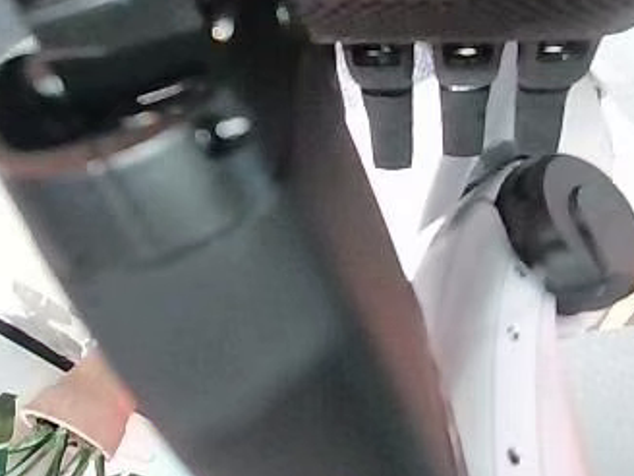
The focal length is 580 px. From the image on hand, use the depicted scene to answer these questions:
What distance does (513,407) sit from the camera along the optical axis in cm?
20.2

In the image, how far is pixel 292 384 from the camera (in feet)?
0.215

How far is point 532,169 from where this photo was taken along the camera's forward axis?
9.63 inches

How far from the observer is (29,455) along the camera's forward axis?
5.225 feet

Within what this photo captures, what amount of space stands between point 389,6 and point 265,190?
0.029 metres

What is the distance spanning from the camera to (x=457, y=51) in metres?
0.118

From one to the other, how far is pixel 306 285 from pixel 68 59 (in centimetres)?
3.0

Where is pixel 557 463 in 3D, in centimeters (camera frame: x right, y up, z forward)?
(8.3, -7.8, 19.8)

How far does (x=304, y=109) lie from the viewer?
2.41 inches

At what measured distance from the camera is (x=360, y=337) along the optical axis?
6.8 centimetres

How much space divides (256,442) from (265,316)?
1.7cm

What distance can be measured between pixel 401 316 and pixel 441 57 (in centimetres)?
7.0

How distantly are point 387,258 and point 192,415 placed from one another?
0.098 ft

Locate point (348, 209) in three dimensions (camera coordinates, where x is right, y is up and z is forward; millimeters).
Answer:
(4, 3, 68)

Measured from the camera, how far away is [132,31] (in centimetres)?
5.3

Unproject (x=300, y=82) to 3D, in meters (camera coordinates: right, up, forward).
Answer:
(-0.002, 0.016, 0.061)

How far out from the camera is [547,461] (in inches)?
7.71
